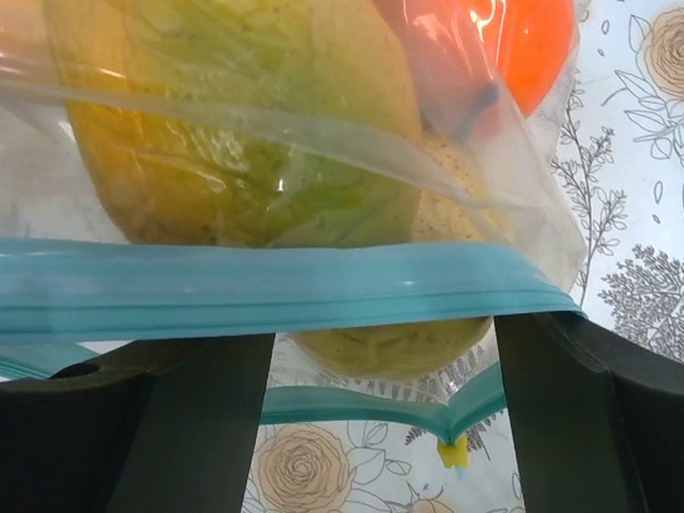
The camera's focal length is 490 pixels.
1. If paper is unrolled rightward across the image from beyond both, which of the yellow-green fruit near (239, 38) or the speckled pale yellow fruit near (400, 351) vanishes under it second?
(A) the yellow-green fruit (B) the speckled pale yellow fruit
B
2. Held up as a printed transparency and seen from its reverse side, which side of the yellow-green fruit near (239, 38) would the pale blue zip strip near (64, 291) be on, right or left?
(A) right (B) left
A
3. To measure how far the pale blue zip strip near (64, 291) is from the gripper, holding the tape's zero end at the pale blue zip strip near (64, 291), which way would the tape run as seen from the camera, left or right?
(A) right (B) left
A
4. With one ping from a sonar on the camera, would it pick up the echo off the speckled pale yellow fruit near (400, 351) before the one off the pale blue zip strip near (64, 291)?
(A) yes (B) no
B
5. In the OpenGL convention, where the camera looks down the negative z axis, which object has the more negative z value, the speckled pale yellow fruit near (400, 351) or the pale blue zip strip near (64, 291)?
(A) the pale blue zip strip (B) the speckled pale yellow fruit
B
